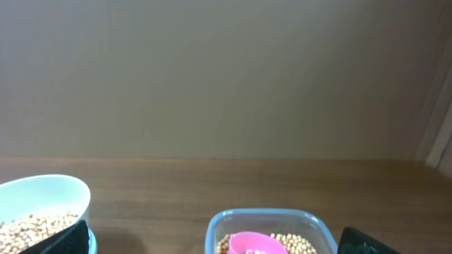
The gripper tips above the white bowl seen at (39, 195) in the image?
no

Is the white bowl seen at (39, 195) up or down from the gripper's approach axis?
down

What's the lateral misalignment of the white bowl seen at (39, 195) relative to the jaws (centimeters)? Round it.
left: 27cm

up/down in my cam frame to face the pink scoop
down

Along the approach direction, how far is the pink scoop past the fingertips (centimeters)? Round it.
20cm

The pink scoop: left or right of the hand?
right

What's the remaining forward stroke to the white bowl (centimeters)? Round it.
25cm

